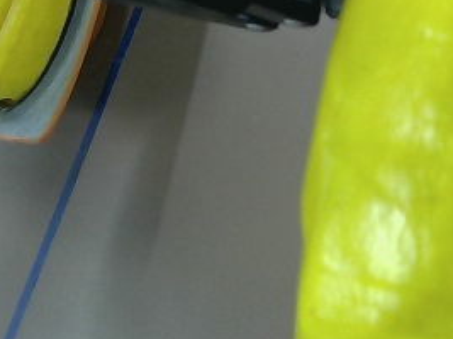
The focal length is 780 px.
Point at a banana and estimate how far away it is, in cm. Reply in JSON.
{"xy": [39, 14], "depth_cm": 54.3}
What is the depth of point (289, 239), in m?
0.449
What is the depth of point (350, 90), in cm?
11.7
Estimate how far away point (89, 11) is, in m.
0.528
